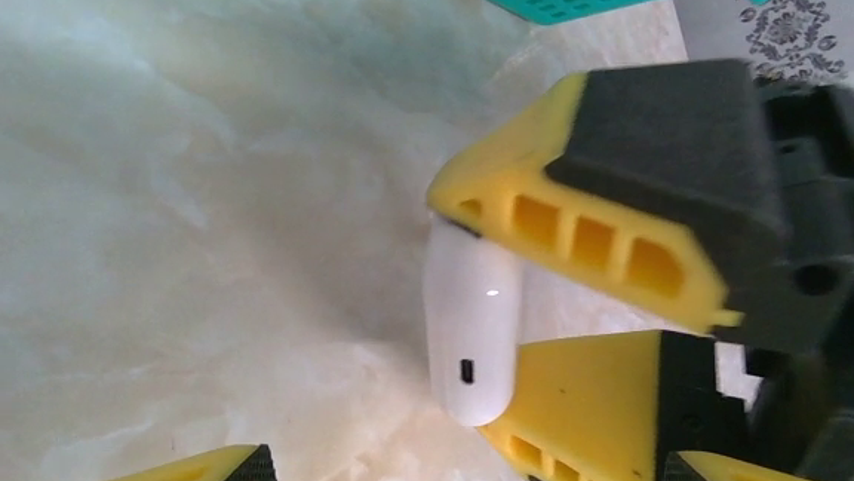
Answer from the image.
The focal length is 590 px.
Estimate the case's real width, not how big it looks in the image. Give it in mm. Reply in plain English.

The case is roughly 21 mm across.

